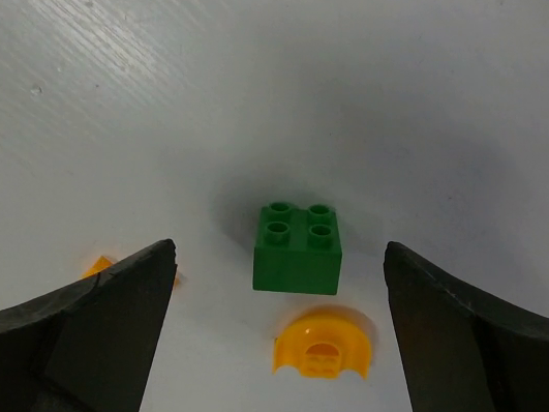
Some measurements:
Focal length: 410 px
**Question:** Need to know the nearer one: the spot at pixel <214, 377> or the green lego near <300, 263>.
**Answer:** The green lego near <300, 263> is closer to the camera.

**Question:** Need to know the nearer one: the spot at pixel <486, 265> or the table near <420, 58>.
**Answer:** The table near <420, 58> is closer to the camera.

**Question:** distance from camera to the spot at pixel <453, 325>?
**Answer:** Somewhere near 8.4 centimeters.

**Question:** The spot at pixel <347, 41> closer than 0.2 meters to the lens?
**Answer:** Yes.

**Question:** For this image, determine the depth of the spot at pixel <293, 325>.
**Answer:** It's 19.7 centimeters away.

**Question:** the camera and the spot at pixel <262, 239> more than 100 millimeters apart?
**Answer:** Yes.

